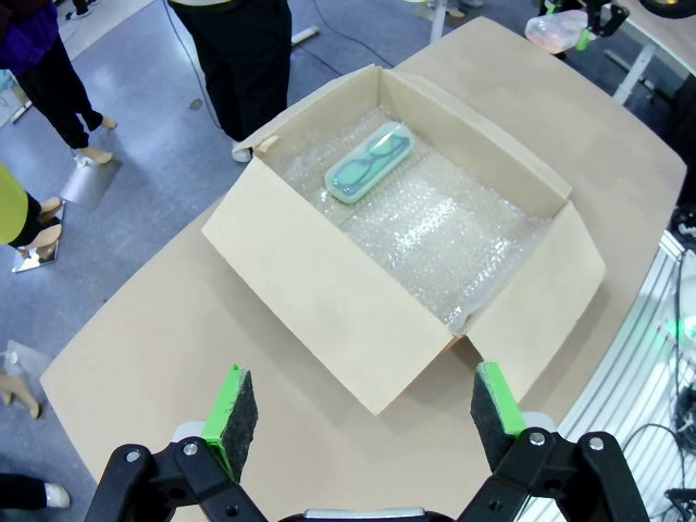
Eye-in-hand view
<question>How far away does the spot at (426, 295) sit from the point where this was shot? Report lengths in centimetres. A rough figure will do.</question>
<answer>53cm</answer>
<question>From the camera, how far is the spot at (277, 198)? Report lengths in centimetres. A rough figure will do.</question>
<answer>49cm</answer>
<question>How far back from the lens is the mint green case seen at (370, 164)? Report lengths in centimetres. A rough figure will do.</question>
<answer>58cm</answer>
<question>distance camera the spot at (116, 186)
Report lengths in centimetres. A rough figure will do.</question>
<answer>171cm</answer>
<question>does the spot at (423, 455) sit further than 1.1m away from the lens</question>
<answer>No</answer>
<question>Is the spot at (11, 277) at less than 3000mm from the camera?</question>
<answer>Yes</answer>
